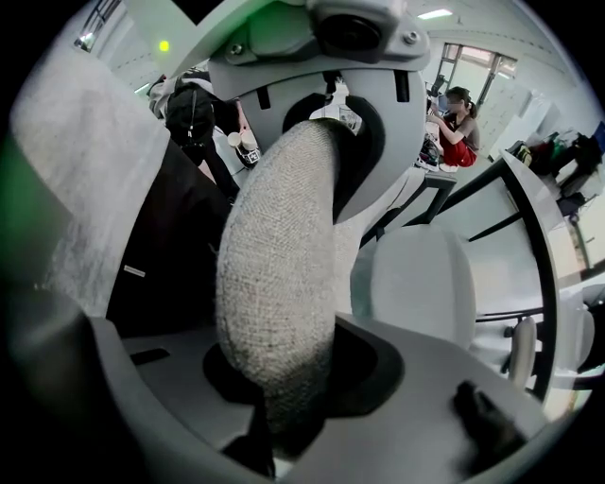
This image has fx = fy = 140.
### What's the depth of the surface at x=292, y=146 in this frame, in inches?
Maybe 3.0 inches.

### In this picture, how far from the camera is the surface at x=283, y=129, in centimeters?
Its depth is about 7.5 centimeters.

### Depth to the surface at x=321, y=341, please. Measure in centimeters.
6.8 centimeters, roughly.

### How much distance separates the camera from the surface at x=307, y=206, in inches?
2.9 inches, roughly.

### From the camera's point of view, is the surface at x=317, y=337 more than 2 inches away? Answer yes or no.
yes

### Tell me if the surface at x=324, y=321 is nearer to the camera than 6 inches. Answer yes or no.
yes

